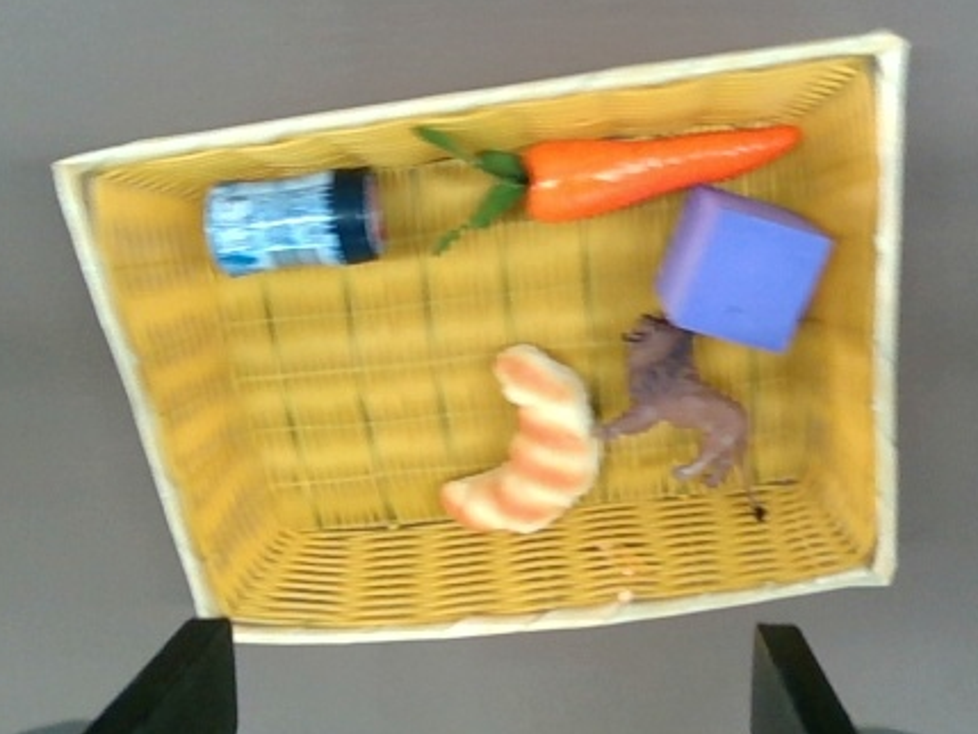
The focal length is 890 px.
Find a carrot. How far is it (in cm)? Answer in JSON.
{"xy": [568, 181], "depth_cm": 43.4}
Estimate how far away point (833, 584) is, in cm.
48.2
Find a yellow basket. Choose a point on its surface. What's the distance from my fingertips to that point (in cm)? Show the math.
Where the fingertips would meet: at (503, 643), depth ≈ 16.4 cm
Yellow basket: at (311, 400), depth ≈ 51.3 cm
Ahead = object depth − fingertip depth = 51.3 − 16.4 = 34.9 cm
Right of the fingertips ≈ -13.5 cm
Down from the fingertips ≈ -1.5 cm
Total distance = √(ahead² + right² + down²) = √(34.9² + (-13.5)² + (-1.5)²) = 37.5 cm
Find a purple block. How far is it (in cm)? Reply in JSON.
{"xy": [742, 272], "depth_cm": 42.6}
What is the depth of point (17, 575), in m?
0.550
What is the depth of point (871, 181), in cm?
41.7
